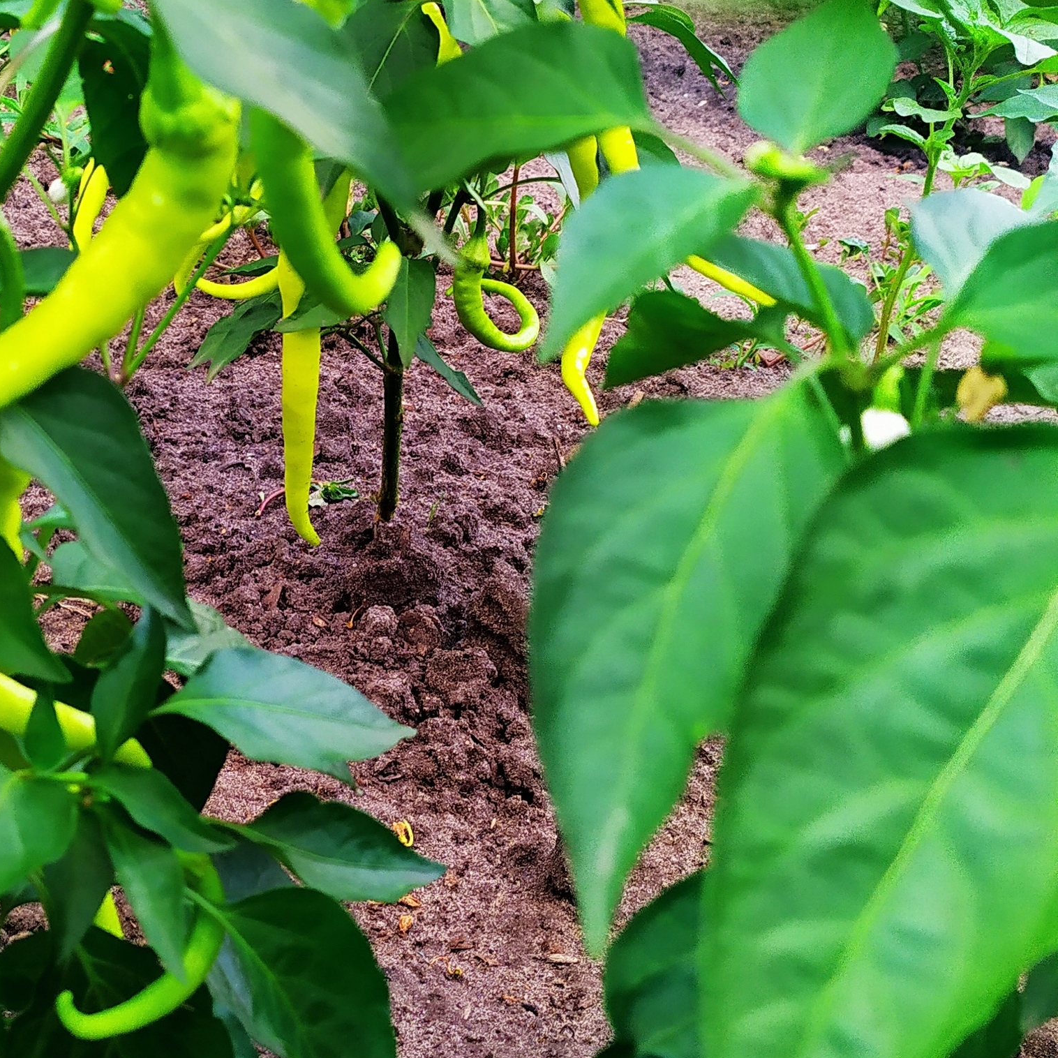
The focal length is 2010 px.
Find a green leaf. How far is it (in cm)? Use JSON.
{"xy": [662, 606], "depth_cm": 35.3}
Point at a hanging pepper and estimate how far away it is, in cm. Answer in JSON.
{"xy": [62, 311], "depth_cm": 44.8}
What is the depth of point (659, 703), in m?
0.345
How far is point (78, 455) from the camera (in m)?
0.454
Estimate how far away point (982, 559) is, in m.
0.339
